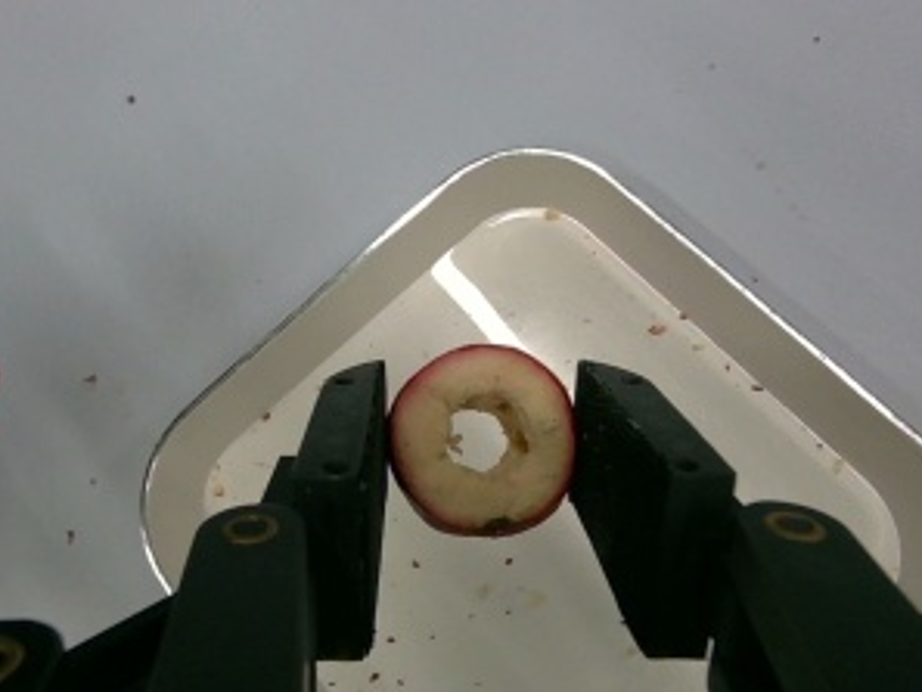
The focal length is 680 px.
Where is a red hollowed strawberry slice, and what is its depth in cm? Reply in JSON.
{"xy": [485, 380], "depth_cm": 8.3}
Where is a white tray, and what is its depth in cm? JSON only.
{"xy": [532, 262], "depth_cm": 18.4}
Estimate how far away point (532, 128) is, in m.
0.198
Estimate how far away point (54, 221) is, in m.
0.228
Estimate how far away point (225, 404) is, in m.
0.182
